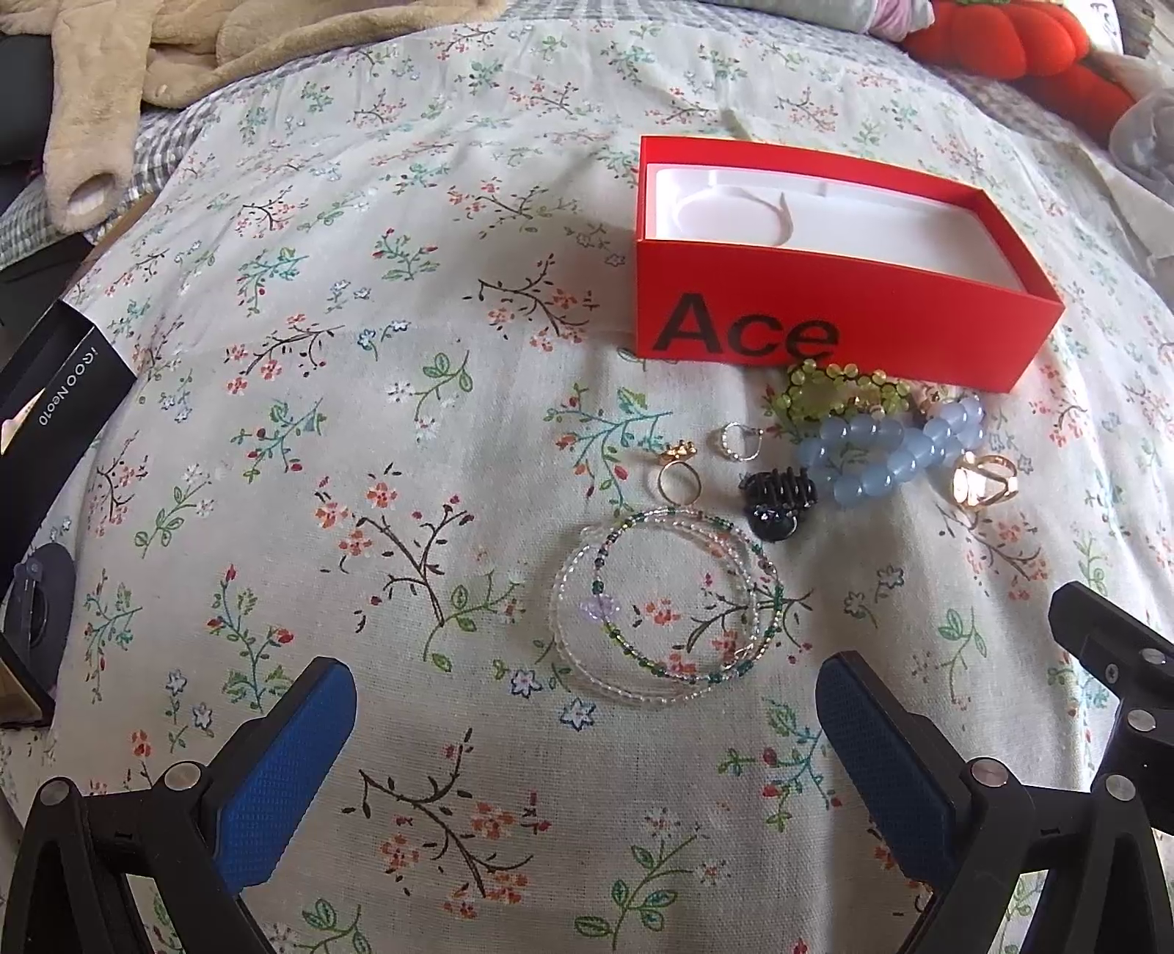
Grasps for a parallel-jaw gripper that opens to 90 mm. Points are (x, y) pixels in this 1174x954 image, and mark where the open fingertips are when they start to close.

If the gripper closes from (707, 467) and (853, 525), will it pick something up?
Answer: No

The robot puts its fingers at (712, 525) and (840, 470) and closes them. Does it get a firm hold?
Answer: No

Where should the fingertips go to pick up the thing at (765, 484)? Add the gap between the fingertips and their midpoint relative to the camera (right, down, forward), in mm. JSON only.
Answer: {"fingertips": [[771, 451], [790, 545]], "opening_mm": 37, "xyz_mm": [67, 1, 180]}

